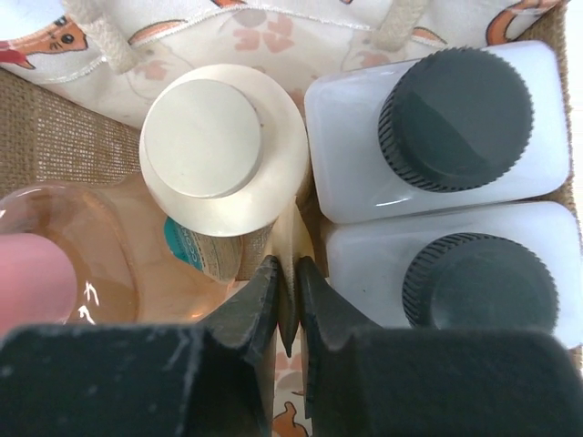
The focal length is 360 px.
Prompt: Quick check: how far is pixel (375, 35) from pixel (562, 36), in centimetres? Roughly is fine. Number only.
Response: 6

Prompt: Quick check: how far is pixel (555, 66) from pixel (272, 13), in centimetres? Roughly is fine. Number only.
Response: 10

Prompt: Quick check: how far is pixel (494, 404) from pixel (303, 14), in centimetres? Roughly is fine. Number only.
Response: 14

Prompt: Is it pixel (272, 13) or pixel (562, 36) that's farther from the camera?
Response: pixel (272, 13)

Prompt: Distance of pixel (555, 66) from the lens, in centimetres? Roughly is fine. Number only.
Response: 10

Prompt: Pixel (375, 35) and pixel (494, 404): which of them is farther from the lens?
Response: pixel (375, 35)

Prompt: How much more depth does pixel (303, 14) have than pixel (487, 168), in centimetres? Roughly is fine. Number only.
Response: 6

